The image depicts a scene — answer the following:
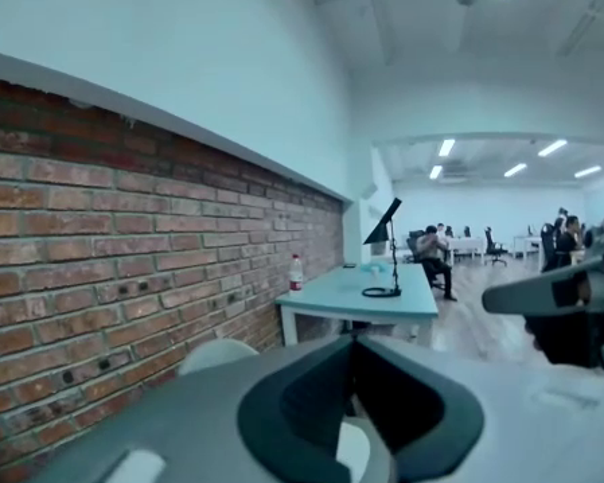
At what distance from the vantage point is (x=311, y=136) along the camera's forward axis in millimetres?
1206

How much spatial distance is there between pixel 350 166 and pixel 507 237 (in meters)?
5.606

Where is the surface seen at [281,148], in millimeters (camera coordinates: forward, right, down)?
(933, -107, -441)

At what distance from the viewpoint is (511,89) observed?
1166 mm

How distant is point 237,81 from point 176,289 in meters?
0.764

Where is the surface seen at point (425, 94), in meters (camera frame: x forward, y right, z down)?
(1.687, 1.306, -1.678)

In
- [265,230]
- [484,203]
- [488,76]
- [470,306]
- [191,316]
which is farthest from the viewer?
[484,203]

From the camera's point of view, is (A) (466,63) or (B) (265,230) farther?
(A) (466,63)

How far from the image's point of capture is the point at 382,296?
0.973 metres

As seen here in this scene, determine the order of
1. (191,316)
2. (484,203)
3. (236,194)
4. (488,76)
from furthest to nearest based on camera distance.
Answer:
(484,203)
(488,76)
(236,194)
(191,316)

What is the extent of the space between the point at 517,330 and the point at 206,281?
2759 mm

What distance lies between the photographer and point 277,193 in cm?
115.1

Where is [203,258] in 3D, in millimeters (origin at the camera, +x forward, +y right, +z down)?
(743, -365, 64)

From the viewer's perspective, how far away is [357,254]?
2.119m

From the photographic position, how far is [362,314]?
86.2 cm

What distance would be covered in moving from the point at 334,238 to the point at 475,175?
5330 millimetres

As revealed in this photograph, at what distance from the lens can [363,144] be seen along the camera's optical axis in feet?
6.688

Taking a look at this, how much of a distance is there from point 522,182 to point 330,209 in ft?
21.091

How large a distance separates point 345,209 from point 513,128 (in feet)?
6.928

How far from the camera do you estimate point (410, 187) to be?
17.173 ft

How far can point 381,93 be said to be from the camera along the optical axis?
1.938 m

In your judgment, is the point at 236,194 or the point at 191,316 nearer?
the point at 191,316
